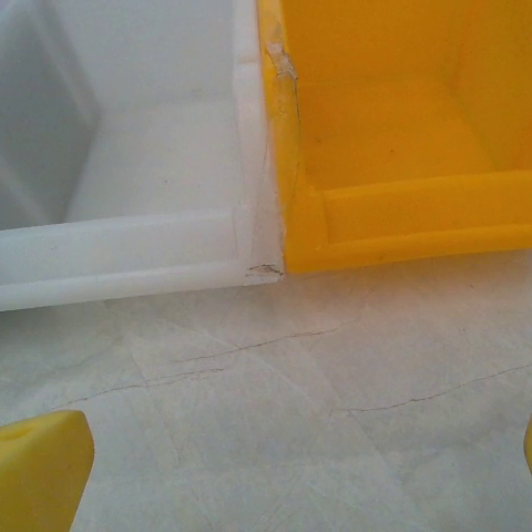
Operator: which way should the white bin at (x=106, y=249) move sideways to be horizontally centered in the image? choose one please.
1) right
2) left
Robot: 1
Operator: In the photo, is the white bin at (x=106, y=249) right or left of the orange bin at (x=451, y=211)?
1) right
2) left
Robot: 2
Operator: As seen in this image, should the gripper go down or up to get clear of the orange bin at (x=451, y=211)?
1) up
2) down
Robot: 2
